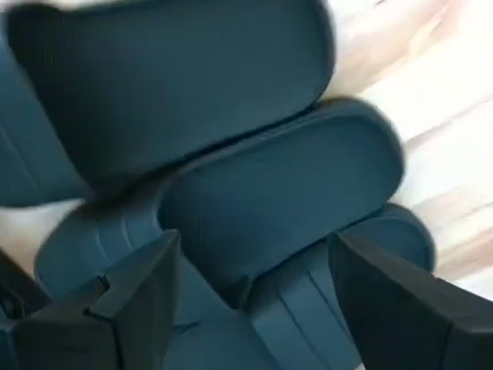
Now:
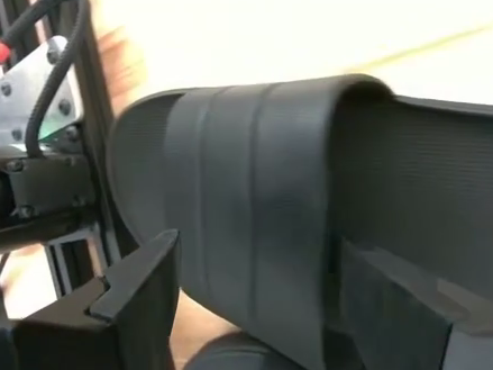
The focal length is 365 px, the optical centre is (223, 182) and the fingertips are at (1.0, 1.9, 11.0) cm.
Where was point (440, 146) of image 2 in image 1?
[105, 31]
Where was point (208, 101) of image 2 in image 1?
out of view
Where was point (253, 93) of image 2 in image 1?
out of view
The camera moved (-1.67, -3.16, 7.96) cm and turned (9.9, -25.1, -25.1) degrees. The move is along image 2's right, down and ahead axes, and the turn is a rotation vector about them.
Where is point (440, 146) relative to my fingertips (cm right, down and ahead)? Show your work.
Match in image 1: (105, 31)
Lens distortion: small
Without the rotation = (105, 31) rotated by (-9.9, 25.1, 25.1) degrees = (323, 101)
Parallax in x = 323 - 440 = -117 px
Pixels from centre = 323 - 223 = 100 px
Depth = (focal length * move right - pixels from centre * move ahead) / parallax = (365 * (-1.67) - 100 * 7.96) / (-117) = (-609.55 - 796) / (-117) = -1405.55 / (-117) = 12.0 cm
Right of the camera = (x - centre x) * depth / focal length = (440 - 223) * 12.0 / 365 = 7.1 cm
Down from the camera = (y - centre y) * depth / focal length = (146 - 182) * 12.0 / 365 = -1.2 cm
From the fingertips = (right, down, depth) - fingertips = (7.1, -1.2, 12.0) - (1.0, 1.9, 11.0) = (6.1, -3.1, 1.0) cm
Is that point where the fingertips would close? no
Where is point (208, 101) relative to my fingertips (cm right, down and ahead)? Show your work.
Match in image 1: out of view, so can't triangulate
Depth by eye ≈ 13.4 cm
Right of the camera = (x - centre x) * depth / focal length = (208 - 223) * 13.4 / 365 = -0.6 cm
Down from the camera = (y - centre y) * depth / focal length = (101 - 182) * 13.4 / 365 = -3.0 cm
From the fingertips = (right, down, depth) - fingertips = (-0.6, -3.0, 13.4) - (1.0, 1.9, 11.0) = (-1.6, -4.9, 2.4) cm
Is that point where the fingertips would close? no
